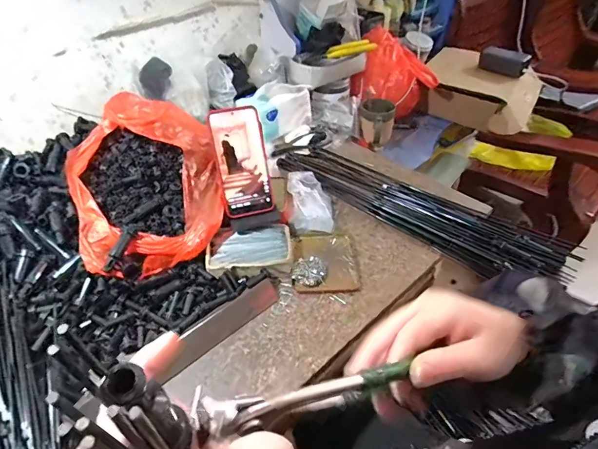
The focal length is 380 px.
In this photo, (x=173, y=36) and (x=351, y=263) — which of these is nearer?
(x=351, y=263)

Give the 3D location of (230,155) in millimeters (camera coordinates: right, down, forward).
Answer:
(-105, -105, 589)

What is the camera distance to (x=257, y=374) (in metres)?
0.479

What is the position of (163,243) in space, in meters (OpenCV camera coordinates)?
(-0.195, 0.028, 0.551)

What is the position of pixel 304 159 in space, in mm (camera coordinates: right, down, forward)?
(13, -142, 832)

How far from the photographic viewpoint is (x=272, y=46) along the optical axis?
3.110 ft

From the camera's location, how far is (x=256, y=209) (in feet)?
2.016

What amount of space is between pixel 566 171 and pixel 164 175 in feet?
4.012

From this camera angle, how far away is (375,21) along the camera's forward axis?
3.411 ft

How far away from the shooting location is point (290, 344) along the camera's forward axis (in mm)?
509

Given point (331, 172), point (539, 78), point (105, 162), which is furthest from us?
point (539, 78)

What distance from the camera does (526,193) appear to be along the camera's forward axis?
1.450 metres

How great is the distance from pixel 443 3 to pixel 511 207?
30.85 inches

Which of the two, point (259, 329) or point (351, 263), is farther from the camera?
point (351, 263)

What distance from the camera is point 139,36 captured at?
30.55 inches

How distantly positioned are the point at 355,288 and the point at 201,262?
0.235 meters

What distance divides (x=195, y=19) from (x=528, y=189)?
132.9 centimetres

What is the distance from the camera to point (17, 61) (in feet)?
2.177

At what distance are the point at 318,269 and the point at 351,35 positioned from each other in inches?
29.01

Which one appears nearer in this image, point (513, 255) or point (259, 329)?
point (259, 329)

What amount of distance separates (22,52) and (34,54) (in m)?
0.017

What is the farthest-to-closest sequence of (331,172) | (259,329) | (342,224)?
(331,172) → (342,224) → (259,329)

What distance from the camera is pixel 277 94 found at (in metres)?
0.816
